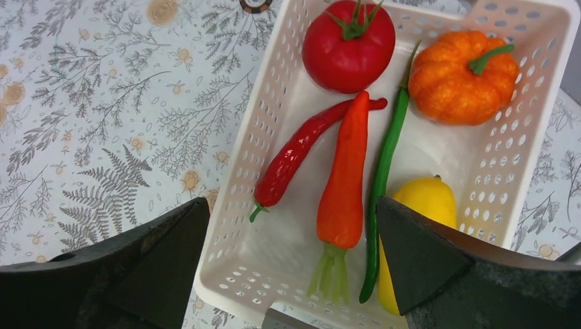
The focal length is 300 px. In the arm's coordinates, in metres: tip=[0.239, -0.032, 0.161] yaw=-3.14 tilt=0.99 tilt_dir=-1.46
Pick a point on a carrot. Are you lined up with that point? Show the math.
Carrot: pixel (340, 215)
Spot straight below the gripper: (316, 201)
Gap right in the image ≈ 0.021 m
Gap up in the image ≈ -0.011 m
Image right, in the arm's axes = (cos(yaw), sin(yaw)) = (cos(-3.14), sin(-3.14)) = (-1.000, -0.002)
Image up, in the arm's axes = (-sin(yaw), cos(yaw)) = (0.002, -1.000)
Move = gap right * image right + gap up * image up = 0.021 * (-1.000, -0.002) + (-0.011) * (0.002, -1.000) = (-0.021, 0.011) m
Target = tip + move = (0.239, -0.032) + (-0.021, 0.011) = (0.218, -0.021) m
Length of the move = sqrt((-0.021)^2 + 0.011^2) = 0.024 m
Lined up (within 0.02 m)? 0.024 >= 0.02, so no
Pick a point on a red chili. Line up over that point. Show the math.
Red chili: pixel (283, 167)
Spot straight below the gripper: (316, 201)
Gap right in the image ≈ -0.031 m
Gap up in the image ≈ 0.032 m
Image right, in the arm's axes = (cos(yaw), sin(yaw)) = (cos(-3.14), sin(-3.14)) = (-1.000, -0.002)
Image up, in the arm's axes = (-sin(yaw), cos(yaw)) = (0.002, -1.000)
Move = gap right * image right + gap up * image up = -0.031 * (-1.000, -0.002) + 0.032 * (0.002, -1.000) = (0.031, -0.032) m
Target = tip + move = (0.239, -0.032) + (0.031, -0.032) = (0.270, -0.064) m
Length of the move = sqrt(0.031^2 + (-0.032)^2) = 0.045 m
Lined up already (within 0.02 m)? 0.045 >= 0.02, so no
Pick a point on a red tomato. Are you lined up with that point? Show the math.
Red tomato: pixel (347, 51)
Spot straight below the gripper: (316, 201)
Gap right in the image ≈ 0.031 m
Gap up in the image ≈ 0.124 m
Image right, in the arm's axes = (cos(yaw), sin(yaw)) = (cos(-3.14), sin(-3.14)) = (-1.000, -0.002)
Image up, in the arm's axes = (-sin(yaw), cos(yaw)) = (0.002, -1.000)
Move = gap right * image right + gap up * image up = 0.031 * (-1.000, -0.002) + 0.124 * (0.002, -1.000) = (-0.031, -0.124) m
Target = tip + move = (0.239, -0.032) + (-0.031, -0.124) = (0.208, -0.156) m
Length of the move = sqrt((-0.031)^2 + (-0.124)^2) = 0.128 m
Lined up (within 0.02 m)? 0.128 >= 0.02, so no
